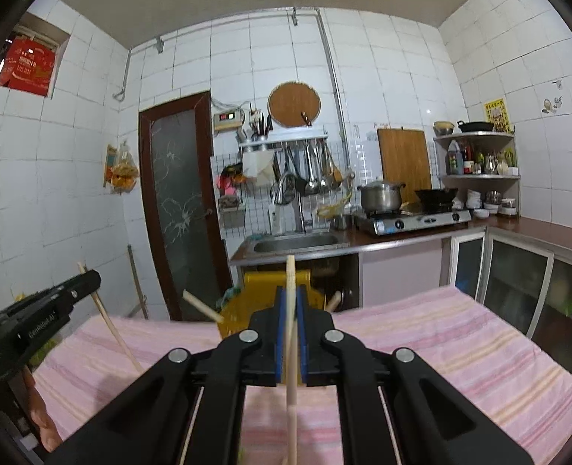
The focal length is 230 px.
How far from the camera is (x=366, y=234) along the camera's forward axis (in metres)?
1.229

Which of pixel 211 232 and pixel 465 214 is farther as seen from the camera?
pixel 211 232

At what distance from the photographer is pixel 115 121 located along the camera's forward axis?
55.19 inches

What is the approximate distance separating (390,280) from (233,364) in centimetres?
121.5

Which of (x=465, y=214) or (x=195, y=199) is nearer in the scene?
(x=465, y=214)

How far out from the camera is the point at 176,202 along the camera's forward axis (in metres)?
1.596

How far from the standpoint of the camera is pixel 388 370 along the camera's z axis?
6.5cm

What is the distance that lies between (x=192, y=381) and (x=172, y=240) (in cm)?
180.4

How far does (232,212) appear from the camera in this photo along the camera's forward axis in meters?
1.581

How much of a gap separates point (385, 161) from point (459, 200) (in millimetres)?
779

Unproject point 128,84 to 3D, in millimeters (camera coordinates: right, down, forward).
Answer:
(-1425, -1322, 1373)

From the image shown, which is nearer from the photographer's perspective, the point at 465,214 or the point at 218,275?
the point at 465,214

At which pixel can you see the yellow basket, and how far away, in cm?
(236, 310), 35.2 cm

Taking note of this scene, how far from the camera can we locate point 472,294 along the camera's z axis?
1.125m

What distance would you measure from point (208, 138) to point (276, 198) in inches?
27.48

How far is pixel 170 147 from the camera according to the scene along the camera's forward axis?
59.85 inches

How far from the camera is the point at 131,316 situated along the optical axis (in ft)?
4.830

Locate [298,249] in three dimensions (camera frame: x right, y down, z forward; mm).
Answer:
(60, 83, 1108)
